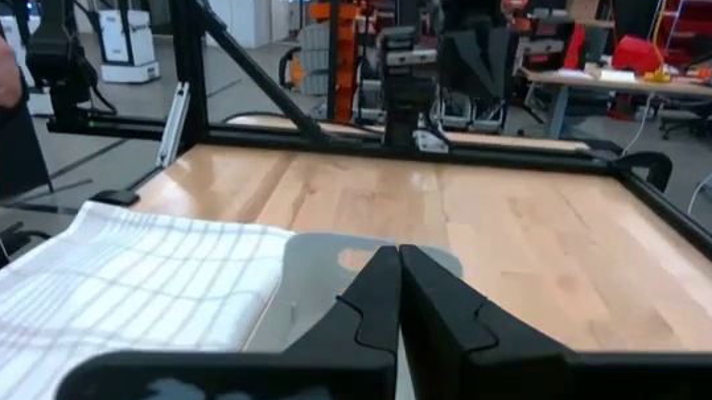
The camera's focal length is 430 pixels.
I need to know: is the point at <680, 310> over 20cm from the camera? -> yes
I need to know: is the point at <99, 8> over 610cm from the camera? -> no
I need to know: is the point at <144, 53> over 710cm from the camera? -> no
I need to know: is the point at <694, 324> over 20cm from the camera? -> yes
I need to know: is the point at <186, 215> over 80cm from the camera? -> no
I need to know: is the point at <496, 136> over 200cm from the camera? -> no
